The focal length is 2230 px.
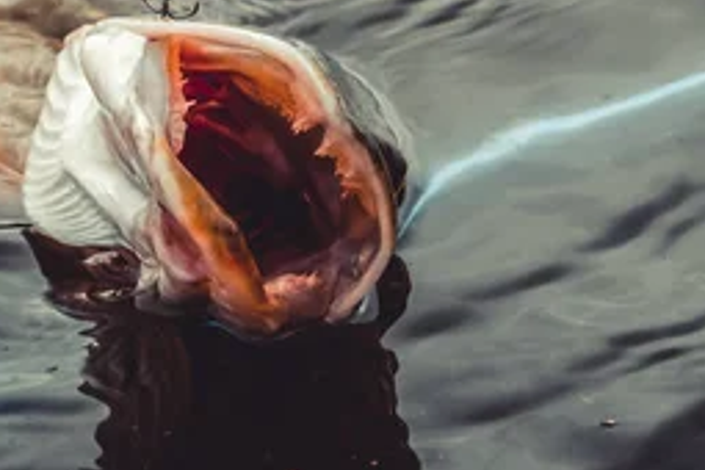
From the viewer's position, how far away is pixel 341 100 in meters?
3.29

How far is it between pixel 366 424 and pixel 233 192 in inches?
16.0

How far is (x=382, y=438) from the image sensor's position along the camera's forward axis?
3.36m

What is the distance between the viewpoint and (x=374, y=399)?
3.44 metres

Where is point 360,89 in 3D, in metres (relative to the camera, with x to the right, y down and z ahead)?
(0.01, -0.24, 3.61)

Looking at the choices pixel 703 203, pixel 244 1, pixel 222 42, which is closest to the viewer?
pixel 222 42

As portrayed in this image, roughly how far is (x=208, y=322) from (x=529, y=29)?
3.77 ft

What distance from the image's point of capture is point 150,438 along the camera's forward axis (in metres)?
3.39

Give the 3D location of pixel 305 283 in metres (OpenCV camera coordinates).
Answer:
(-0.07, 0.07, 3.36)

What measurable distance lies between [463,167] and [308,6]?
0.74m

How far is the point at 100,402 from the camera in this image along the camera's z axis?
3455 millimetres

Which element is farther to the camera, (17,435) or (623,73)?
(623,73)

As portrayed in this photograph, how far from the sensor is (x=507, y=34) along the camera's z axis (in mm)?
4373

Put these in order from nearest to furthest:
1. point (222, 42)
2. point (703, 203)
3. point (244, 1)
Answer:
point (222, 42) → point (703, 203) → point (244, 1)

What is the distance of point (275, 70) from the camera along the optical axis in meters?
3.24

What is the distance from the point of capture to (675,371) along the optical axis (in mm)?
3433

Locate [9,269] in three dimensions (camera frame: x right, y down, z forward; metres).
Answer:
(-0.58, 0.06, 3.77)

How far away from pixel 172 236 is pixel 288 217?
21 centimetres

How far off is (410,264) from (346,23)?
0.88m

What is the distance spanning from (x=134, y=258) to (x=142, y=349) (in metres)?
0.18

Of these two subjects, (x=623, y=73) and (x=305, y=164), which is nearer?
(x=305, y=164)

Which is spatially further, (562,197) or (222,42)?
(562,197)

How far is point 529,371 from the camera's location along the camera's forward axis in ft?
11.4
